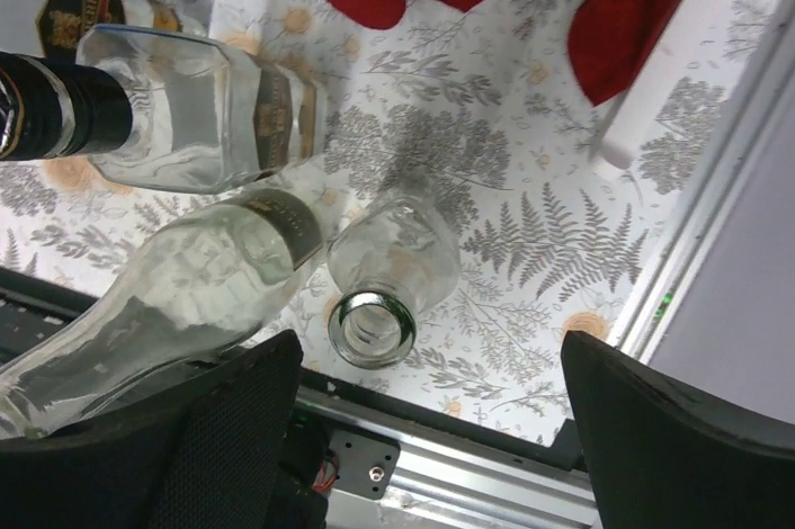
Query: Moving sideways, through which edge could the labelled bottle at (190, 118) leave the frame after the shorter trip: right or left?
[A] left
[B] right
Result: A
Query: Which side of the frame should the arm head for if it wants to avoid the labelled bottle at (190, 118): left or right?
[A] right
[B] left
Result: A
Query: If a second camera were placed far out along the first camera's view direction, facing back at it, which object would it see as more distant, the black cap at (15, 89) or the labelled bottle at (190, 118)?
[A] the labelled bottle
[B] the black cap
Result: B
Query: Is a left pan the correct fix for the black cap at (15, 89) being off-centre?
[A] yes
[B] no
Result: A
